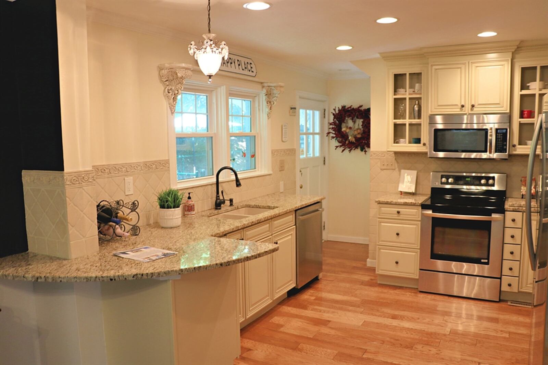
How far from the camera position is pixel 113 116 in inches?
122

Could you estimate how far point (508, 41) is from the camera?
412cm

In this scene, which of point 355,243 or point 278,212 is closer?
point 278,212

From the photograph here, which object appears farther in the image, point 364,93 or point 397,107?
point 364,93

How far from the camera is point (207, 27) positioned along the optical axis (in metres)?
3.45

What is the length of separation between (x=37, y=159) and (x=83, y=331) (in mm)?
950

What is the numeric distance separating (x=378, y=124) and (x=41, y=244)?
367 centimetres

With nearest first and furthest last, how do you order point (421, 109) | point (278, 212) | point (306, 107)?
1. point (278, 212)
2. point (421, 109)
3. point (306, 107)

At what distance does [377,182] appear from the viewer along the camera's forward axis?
5137 mm

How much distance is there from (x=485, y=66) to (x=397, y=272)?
7.07 feet

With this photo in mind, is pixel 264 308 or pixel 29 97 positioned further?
pixel 264 308

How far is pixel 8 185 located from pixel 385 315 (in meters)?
2.98

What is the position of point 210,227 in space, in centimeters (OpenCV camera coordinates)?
(-45, 32, 321)

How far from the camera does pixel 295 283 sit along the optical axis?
429cm

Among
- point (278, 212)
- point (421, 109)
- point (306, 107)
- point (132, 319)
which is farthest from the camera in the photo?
point (306, 107)

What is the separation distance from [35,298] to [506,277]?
3.77 metres

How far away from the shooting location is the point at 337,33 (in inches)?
145

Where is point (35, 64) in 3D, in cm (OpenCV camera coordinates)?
(-126, -63, 240)

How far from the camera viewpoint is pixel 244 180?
4.47 metres

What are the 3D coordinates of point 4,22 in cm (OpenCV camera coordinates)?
(-147, -87, 248)

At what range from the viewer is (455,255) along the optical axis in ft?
14.0

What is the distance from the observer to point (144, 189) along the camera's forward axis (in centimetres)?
334

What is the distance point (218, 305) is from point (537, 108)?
346 cm
